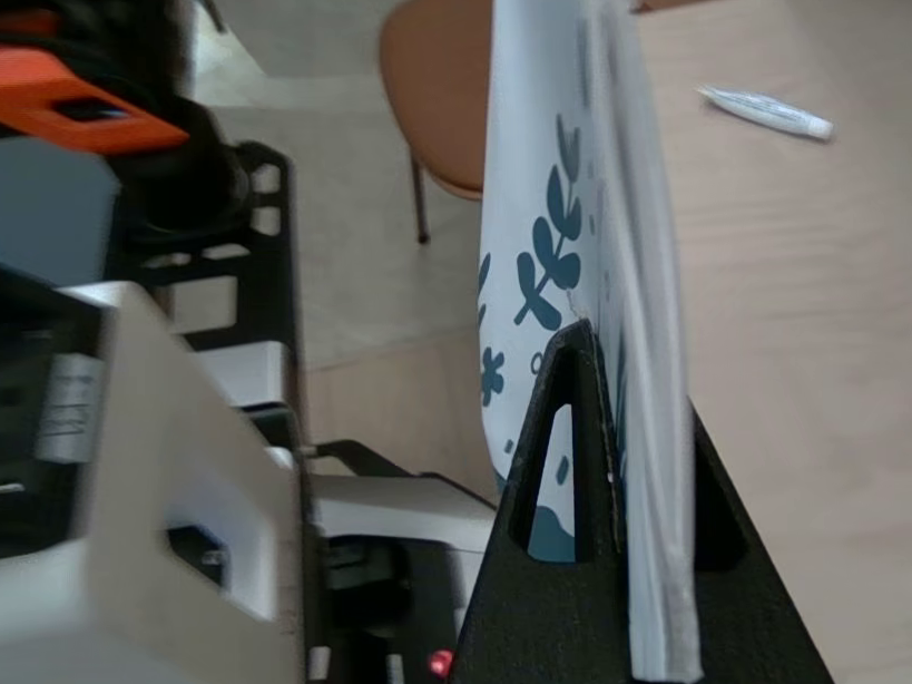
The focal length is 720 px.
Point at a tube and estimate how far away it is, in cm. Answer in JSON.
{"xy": [767, 113], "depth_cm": 40.5}
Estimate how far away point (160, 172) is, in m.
0.538
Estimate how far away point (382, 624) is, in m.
0.849
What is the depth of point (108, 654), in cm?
25.0
